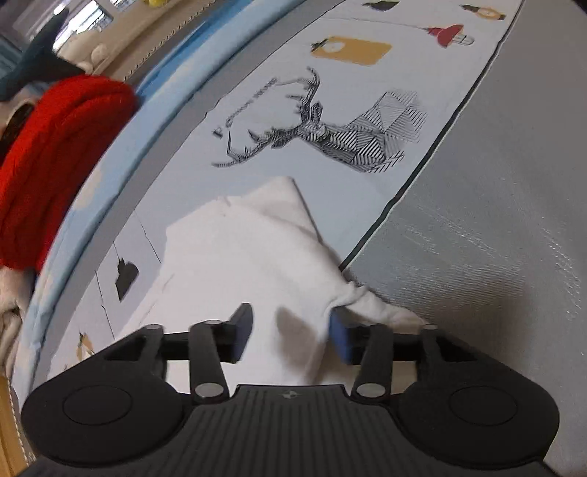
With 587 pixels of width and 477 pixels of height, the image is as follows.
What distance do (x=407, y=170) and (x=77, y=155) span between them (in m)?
0.69

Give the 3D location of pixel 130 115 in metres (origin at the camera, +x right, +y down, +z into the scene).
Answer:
(-0.402, -0.331, 0.544)

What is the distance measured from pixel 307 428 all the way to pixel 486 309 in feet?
0.55

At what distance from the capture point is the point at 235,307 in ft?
0.79

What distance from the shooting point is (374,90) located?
25.8 centimetres

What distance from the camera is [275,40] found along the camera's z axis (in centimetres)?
39.3

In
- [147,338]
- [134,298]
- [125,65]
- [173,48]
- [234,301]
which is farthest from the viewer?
[125,65]

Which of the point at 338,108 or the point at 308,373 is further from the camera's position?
the point at 338,108

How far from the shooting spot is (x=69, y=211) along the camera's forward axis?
1.654ft

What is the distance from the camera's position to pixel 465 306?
0.16 meters

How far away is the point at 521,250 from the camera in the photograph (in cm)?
14.9

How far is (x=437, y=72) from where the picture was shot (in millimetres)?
231

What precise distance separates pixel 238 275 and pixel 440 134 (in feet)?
0.75

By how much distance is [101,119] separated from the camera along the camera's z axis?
48.1 centimetres

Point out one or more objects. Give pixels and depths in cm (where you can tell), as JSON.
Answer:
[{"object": "white garment", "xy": [242, 253], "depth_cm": 25.7}, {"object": "red blanket", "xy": [55, 154]}, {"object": "printed bedsheet", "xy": [257, 121], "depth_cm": 32.0}, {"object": "grey strip", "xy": [495, 220], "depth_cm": 16.5}]

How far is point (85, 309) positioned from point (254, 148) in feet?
1.28

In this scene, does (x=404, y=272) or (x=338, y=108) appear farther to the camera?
(x=338, y=108)

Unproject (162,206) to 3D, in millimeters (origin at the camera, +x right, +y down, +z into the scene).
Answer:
(-178, -56, 348)
